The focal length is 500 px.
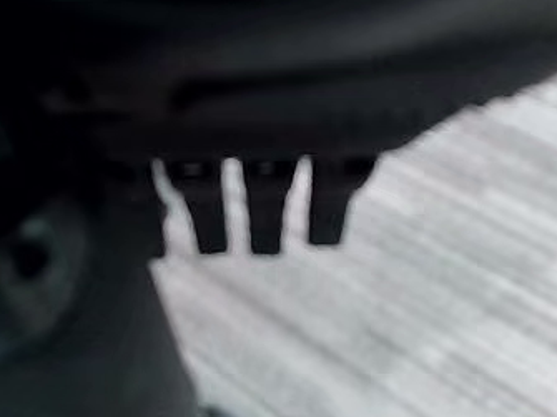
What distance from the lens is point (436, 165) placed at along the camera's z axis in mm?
598

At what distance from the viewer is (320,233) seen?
127mm

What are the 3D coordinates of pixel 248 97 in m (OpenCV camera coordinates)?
(-0.004, -0.014, 0.063)

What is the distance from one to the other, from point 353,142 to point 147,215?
0.034 metres

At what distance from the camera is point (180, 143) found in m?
0.070

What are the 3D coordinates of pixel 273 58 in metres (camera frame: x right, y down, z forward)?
(0.000, -0.016, 0.055)

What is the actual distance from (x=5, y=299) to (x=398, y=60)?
54 millimetres

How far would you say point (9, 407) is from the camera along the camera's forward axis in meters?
0.064

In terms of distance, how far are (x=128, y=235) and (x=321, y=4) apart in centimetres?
4.2

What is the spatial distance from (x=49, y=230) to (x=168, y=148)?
0.064 feet

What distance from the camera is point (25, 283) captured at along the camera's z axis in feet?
0.200

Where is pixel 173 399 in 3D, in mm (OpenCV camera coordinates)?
(-18, 34, 85)

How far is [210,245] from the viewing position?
0.417 feet

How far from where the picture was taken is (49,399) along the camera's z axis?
6.6cm

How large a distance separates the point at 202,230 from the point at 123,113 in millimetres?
59

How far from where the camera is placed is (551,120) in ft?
1.962

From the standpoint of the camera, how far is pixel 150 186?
0.080 m
